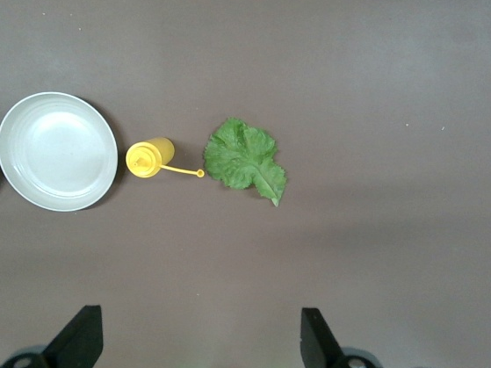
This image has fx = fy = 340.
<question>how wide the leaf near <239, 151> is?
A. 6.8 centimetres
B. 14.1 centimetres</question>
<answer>B.</answer>
